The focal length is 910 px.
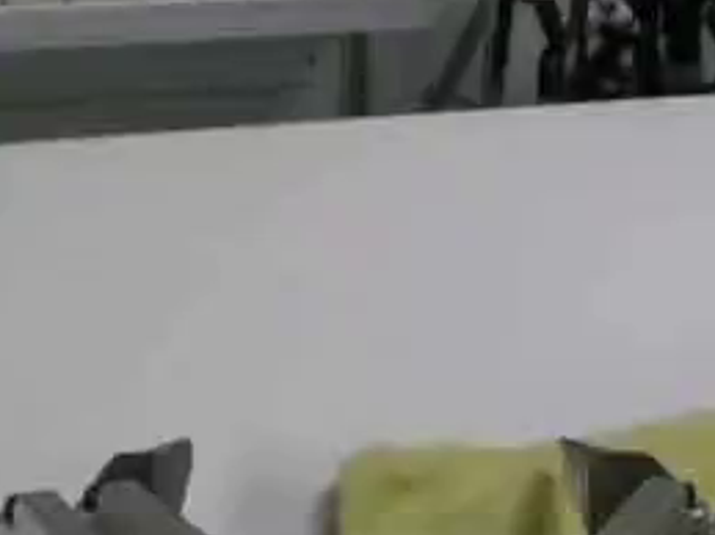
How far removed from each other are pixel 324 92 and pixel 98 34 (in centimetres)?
47.8

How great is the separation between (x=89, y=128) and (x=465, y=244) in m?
0.953

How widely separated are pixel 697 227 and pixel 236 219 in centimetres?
18.5

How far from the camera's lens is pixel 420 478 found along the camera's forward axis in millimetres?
238

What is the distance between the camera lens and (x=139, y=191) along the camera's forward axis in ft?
1.232

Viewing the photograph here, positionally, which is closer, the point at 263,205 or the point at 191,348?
the point at 191,348

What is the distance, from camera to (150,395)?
0.878ft

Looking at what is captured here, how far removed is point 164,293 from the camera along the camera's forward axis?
1.028 ft

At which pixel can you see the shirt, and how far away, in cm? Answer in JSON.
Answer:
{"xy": [456, 492], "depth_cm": 23.6}

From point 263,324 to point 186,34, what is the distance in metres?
0.593

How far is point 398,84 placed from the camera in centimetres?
127.0

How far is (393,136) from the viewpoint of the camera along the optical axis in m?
0.434

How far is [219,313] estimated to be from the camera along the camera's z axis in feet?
1.000

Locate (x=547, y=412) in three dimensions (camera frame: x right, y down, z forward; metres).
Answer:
(0.055, 0.042, 0.270)

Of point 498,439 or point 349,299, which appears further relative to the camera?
point 349,299

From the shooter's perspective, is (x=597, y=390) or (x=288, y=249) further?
(x=288, y=249)

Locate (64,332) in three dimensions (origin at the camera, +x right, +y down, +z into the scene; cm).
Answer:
(-9.5, 2.1, 29.2)

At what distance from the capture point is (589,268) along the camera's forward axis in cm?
34.0
